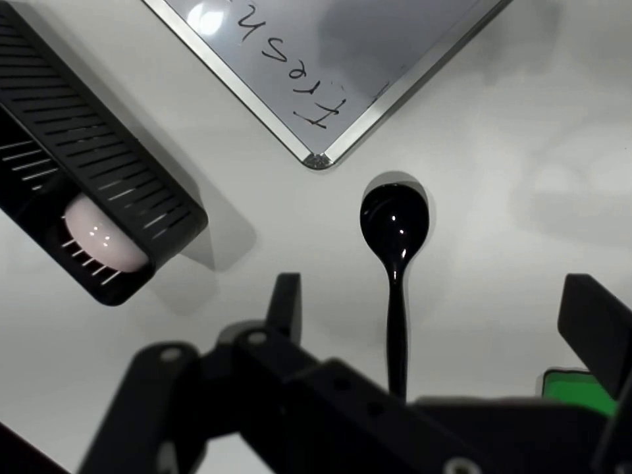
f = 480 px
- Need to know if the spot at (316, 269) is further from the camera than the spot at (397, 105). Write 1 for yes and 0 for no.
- 1
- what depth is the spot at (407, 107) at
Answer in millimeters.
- ~383mm
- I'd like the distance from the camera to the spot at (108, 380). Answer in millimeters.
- ~535mm
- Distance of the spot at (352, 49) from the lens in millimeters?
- ~376mm
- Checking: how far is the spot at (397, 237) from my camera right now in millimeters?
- ~407mm
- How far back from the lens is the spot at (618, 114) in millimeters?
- ~356mm
